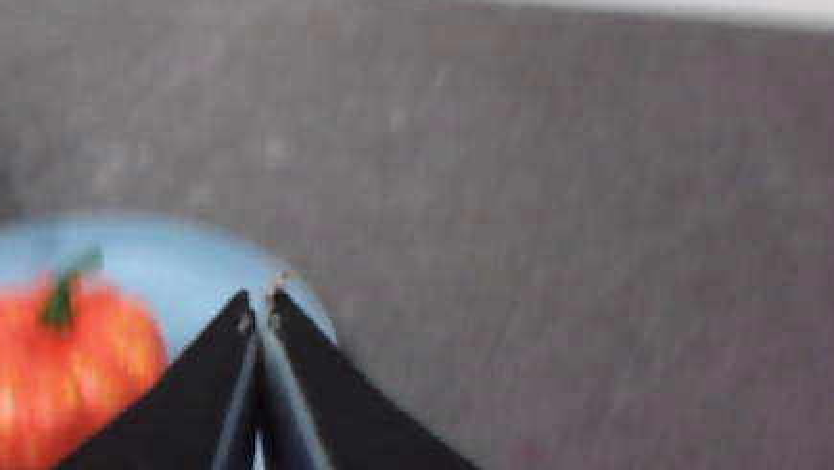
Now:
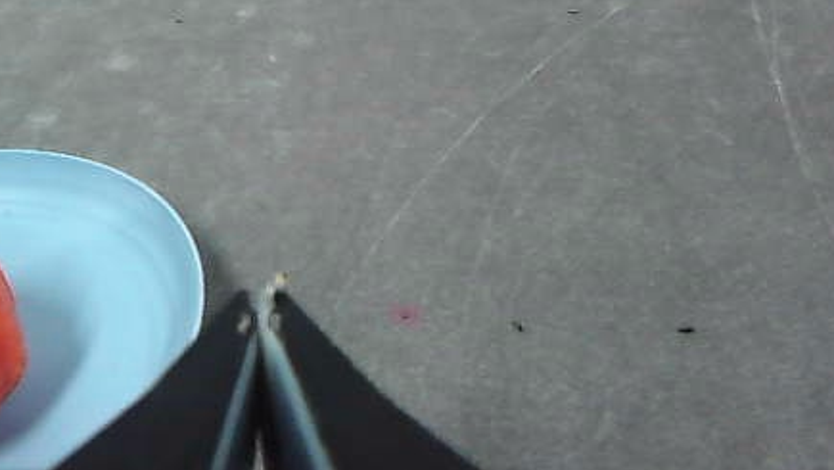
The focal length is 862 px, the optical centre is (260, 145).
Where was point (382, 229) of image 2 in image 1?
[516, 363]
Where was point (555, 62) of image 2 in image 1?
[706, 222]
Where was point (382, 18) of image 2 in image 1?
[532, 147]
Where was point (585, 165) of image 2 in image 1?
[730, 336]
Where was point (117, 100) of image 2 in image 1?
[271, 188]
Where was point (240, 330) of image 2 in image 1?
on the gripper
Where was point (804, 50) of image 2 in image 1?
out of view
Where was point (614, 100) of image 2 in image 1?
[765, 273]
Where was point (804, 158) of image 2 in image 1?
out of view
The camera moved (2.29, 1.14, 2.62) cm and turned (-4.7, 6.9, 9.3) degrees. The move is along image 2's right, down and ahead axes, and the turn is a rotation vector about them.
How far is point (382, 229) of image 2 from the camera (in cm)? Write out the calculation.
In image 1: (516, 363)
Lens distortion: small
With the camera's turn undone = (516, 363) rotated by (4.7, -6.9, -9.3) degrees = (428, 250)
Parallax in x = 428 - 382 = 46 px
Pixels from centre = 428 - 260 = 168 px
Depth = (focal length * move right - pixels from centre * move ahead) / parallax = (862 * 2.29 - 168 * 2.62) / 46 = (1973.98 - 440.16) / 46 = 1533.82 / 46 = 33.3 cm
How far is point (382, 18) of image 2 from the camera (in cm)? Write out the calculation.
In image 1: (532, 147)
Lens distortion: small
With the camera's turn undone = (532, 147) rotated by (4.7, -6.9, -9.3) degrees = (414, 43)
Parallax in x = 414 - 382 = 32 px
Pixels from centre = 414 - 260 = 154 px
Depth = (focal length * move right - pixels from centre * move ahead) / parallax = (862 * 2.29 - 154 * 2.62) / 32 = (1973.98 - 403.48) / 32 = 1570.5 / 32 = 49.1 cm
